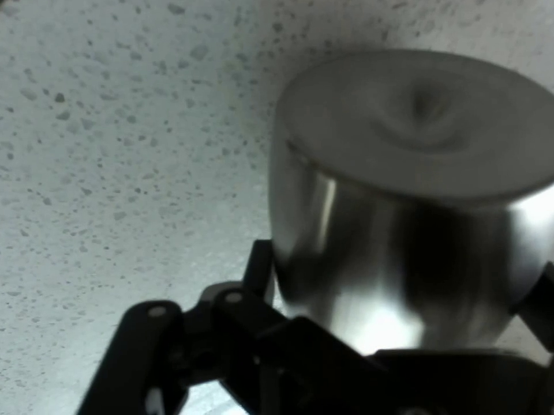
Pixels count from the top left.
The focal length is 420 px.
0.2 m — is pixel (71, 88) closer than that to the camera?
yes

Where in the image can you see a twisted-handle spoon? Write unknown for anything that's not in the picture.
unknown

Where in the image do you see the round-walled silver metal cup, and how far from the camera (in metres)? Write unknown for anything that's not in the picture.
(425, 199), 0.09 m

